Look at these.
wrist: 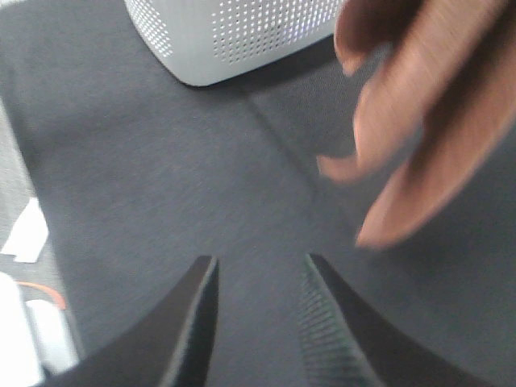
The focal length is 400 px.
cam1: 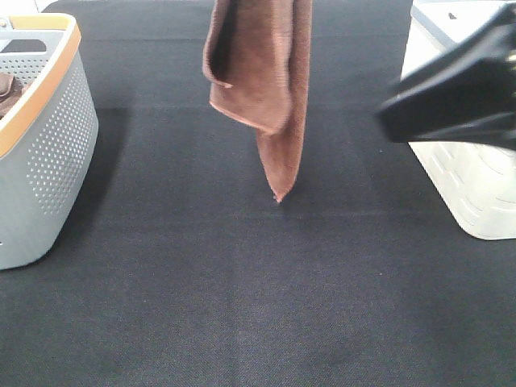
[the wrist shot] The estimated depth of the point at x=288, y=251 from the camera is 0.439 m.
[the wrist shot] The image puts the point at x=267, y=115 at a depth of 0.530 m.
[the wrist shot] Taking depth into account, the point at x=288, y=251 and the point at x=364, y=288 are 0.088 m apart.
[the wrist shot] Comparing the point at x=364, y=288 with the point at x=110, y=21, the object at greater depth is the point at x=110, y=21.
